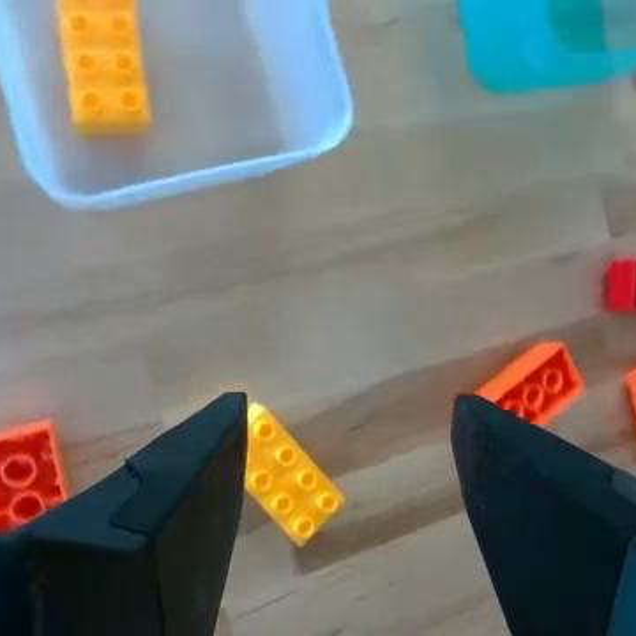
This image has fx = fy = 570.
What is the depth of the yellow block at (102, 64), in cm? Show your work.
True size ≈ 3.1 cm
Edges: (66, 69), (141, 60)
Size in pixels = √((141 − 66)² + (69 − 60)²) = 76 px
Depth = focal length × true size ÷ size in pixels = 570 × 3.1 ÷ 76 = 23.2 cm
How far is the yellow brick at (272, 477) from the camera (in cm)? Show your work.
True size ≈ 3.0 cm
Edges: (253, 494), (303, 452)
Size in pixels = √((303 − 253)² + (494 − 452)²) = 65 px
Depth = focal length × true size ÷ size in pixels = 570 × 3.0 ÷ 65 = 26.3 cm
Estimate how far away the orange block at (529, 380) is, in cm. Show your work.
True size ≈ 3.9 cm
Edges: (513, 360), (556, 412)
Size in pixels = √((556 − 513)² + (412 − 360)²) = 67 px
Depth = focal length × true size ÷ size in pixels = 570 × 3.9 ÷ 67 = 33.2 cm
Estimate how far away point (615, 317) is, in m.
0.37
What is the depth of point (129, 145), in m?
0.27
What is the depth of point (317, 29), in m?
0.24
